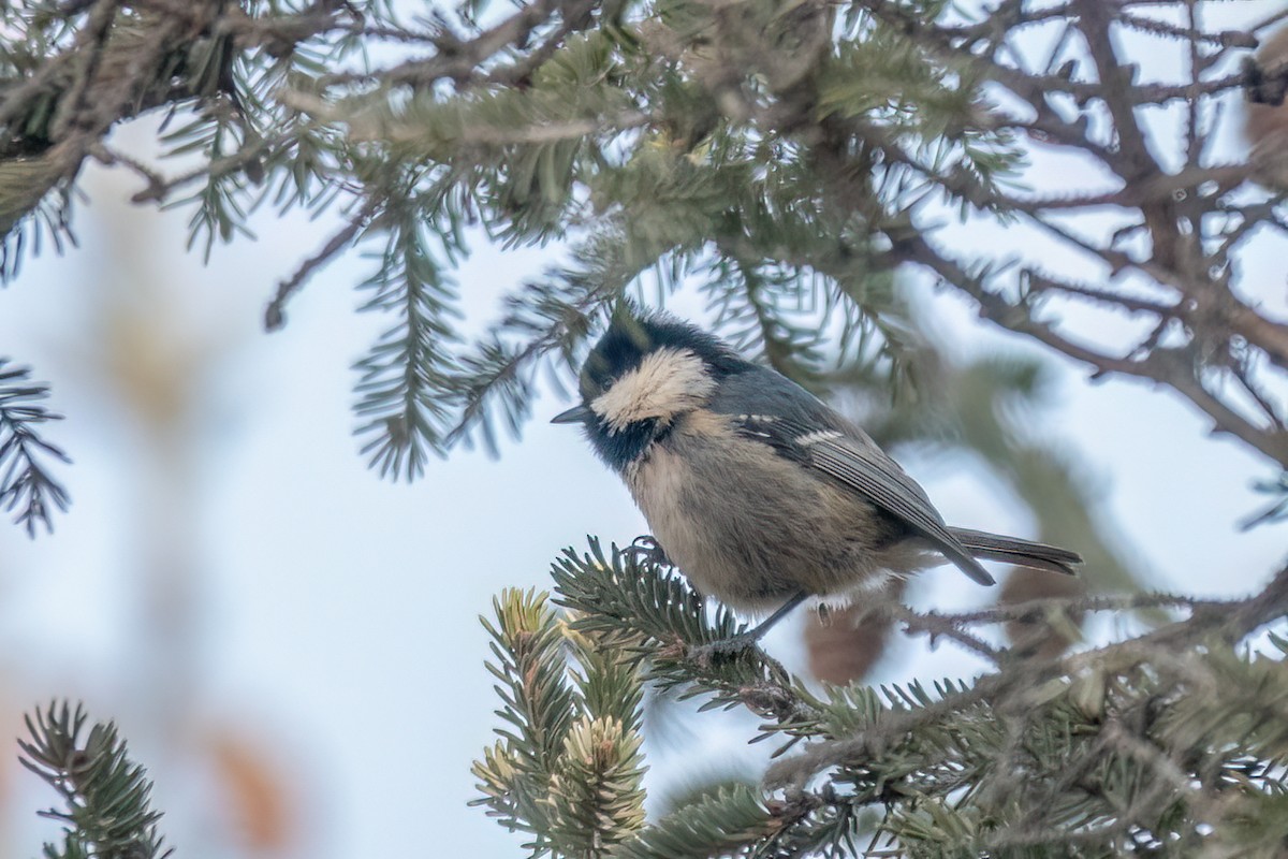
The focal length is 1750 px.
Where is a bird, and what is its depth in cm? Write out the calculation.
Location: (764, 477)
Edge pixels: (579, 380), (1073, 573)
Size in the image = sqrt((1073 - 579)**2 + (573 - 380)**2) = 530 px
Physical size ~ 10.2 cm
Depth = focal length * physical size / size in the image = 1750 * 10.2 / 530 = 33.7 cm
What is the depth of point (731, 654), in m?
0.28
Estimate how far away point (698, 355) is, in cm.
34.8
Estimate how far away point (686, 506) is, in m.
0.33
